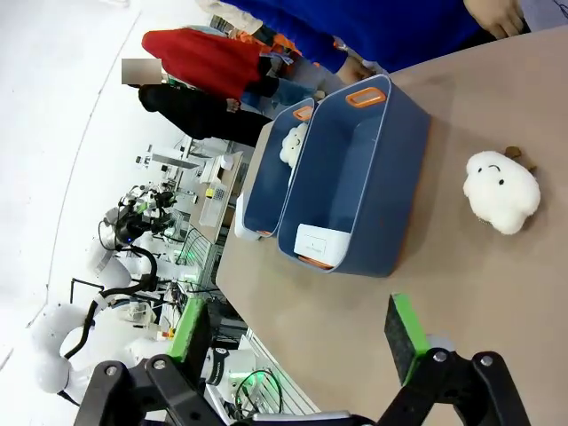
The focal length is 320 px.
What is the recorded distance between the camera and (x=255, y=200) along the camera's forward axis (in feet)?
2.404

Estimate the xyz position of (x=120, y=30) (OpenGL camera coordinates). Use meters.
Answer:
(-2.556, 2.933, -3.936)

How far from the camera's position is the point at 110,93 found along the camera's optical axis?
13.207 feet

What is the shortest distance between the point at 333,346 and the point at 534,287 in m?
0.321

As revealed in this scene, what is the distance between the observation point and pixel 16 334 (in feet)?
10.610

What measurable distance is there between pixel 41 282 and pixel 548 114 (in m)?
5.302

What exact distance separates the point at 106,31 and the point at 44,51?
3.435 feet

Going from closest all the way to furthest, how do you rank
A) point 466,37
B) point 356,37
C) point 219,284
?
1. point 466,37
2. point 356,37
3. point 219,284

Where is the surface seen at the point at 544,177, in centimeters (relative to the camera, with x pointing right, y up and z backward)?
(26.5, 4.2, -25.0)

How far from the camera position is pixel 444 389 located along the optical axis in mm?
84

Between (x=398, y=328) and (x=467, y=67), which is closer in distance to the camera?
(x=398, y=328)

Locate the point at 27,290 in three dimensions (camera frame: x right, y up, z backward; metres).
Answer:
(-3.808, -1.060, -3.605)

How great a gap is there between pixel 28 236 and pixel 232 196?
376.4cm

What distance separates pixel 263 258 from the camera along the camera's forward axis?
80.8 cm

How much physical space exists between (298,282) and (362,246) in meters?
0.274

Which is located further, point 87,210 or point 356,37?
point 87,210

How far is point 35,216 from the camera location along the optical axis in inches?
143.88

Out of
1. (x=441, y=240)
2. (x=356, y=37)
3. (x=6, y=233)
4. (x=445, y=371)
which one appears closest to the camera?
(x=445, y=371)

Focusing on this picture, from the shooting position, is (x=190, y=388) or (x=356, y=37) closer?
(x=190, y=388)

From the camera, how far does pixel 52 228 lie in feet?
12.459

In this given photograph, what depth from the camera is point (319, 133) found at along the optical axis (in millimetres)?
550

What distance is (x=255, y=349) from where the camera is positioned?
3.473ft

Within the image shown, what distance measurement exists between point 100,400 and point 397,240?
15.41 inches
